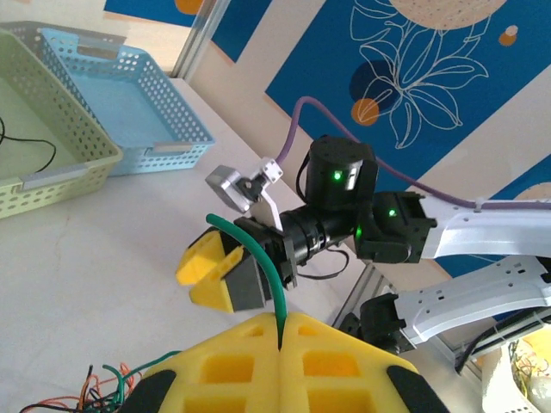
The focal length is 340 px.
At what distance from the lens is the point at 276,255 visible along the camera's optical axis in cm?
32.0

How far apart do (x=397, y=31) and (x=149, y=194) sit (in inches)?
22.90

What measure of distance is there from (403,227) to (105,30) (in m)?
0.701

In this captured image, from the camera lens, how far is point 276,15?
2.588 feet

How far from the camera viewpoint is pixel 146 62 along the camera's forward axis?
28.77 inches

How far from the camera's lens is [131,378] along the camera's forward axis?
0.383 m

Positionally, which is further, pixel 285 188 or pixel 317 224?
pixel 285 188

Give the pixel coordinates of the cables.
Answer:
(120, 389)

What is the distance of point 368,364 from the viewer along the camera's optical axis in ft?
0.212

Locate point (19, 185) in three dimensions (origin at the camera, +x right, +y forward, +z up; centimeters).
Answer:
(-28.6, 37.4, 2.3)

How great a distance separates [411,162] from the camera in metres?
0.742

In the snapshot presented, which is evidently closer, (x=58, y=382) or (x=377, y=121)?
(x=58, y=382)

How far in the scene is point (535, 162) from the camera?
0.637 meters

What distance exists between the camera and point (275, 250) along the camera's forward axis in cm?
31.9

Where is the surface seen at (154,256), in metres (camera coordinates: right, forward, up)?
(-0.182, 0.507, -0.076)

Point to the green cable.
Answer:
(258, 258)

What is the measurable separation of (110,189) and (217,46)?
1.762 ft

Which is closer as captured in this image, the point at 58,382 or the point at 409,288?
the point at 58,382

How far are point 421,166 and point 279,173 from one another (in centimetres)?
52.0
